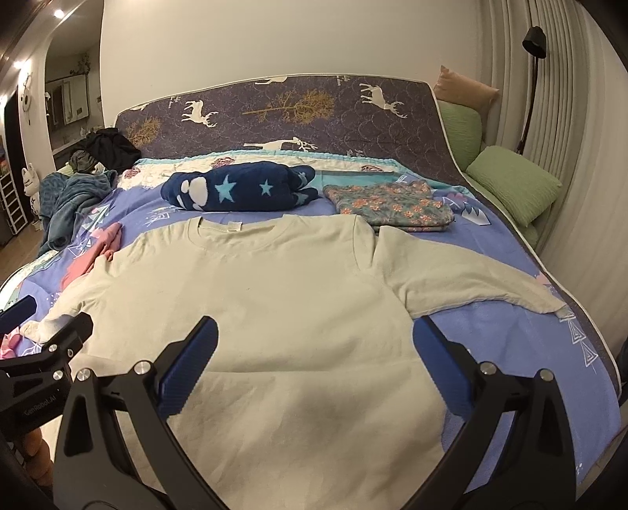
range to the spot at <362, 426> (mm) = 146
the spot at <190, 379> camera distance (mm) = 74
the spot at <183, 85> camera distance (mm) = 1048
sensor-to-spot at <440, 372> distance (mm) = 75
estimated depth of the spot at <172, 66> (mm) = 970
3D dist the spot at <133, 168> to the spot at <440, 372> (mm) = 1321
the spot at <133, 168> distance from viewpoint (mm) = 890
